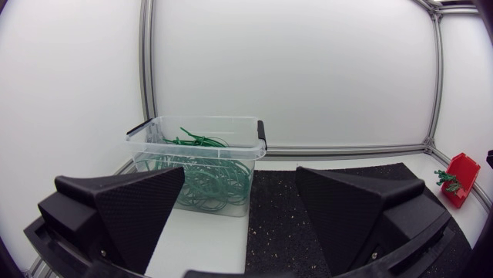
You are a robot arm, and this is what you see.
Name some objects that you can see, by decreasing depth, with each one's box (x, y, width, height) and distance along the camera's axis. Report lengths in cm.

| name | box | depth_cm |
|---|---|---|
| green cable | [136, 127, 116, 85] | 30.8 |
| clear plastic bin | [126, 116, 141, 100] | 30.1 |
| black speckled mat | [245, 163, 226, 115] | 27.2 |

